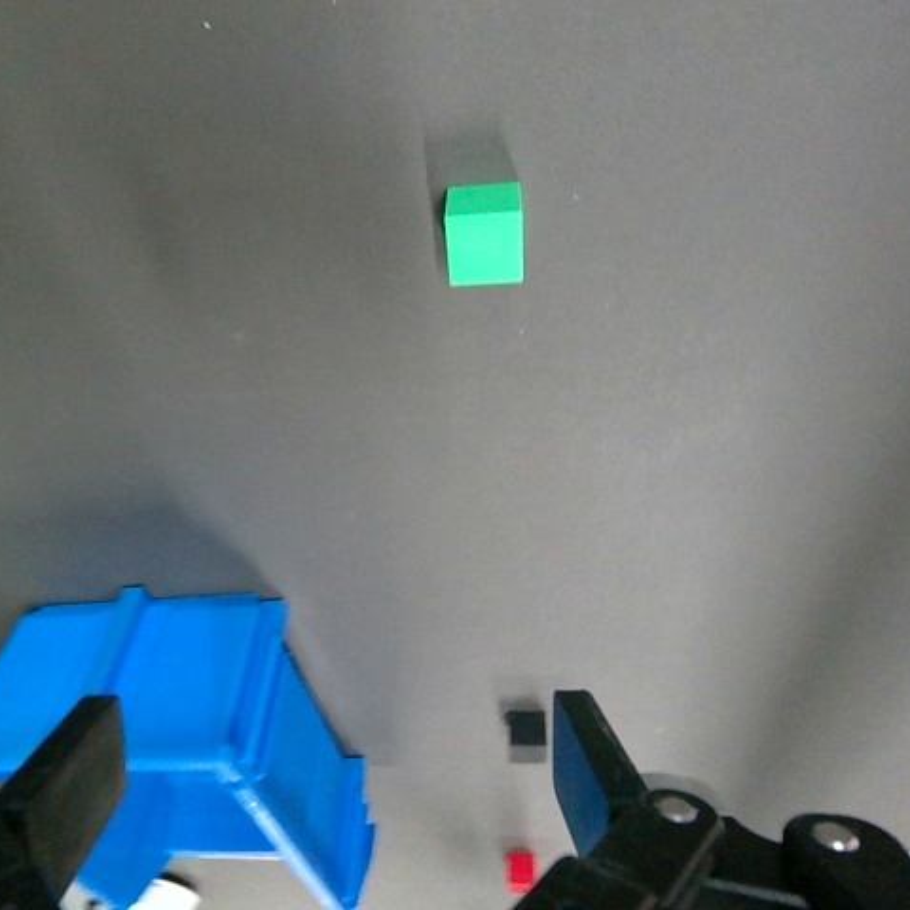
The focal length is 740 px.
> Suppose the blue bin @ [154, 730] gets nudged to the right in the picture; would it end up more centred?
yes
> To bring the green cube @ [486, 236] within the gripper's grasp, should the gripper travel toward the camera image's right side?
yes
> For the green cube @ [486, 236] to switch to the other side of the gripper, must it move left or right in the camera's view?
left
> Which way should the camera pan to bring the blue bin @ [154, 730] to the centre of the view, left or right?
left
